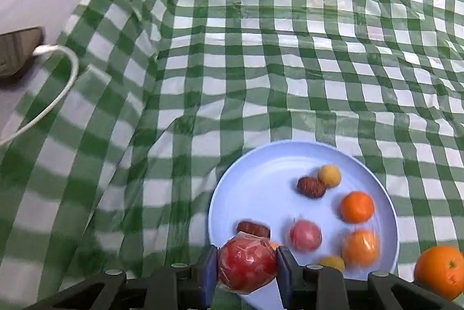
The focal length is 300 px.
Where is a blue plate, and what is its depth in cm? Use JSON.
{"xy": [256, 189], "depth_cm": 32.6}
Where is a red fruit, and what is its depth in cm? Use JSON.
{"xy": [247, 259], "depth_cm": 14.1}
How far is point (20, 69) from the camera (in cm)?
19.2
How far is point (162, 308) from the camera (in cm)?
7.3
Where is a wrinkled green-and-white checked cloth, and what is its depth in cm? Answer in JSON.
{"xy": [416, 40], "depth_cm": 50.0}
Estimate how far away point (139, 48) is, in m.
0.368
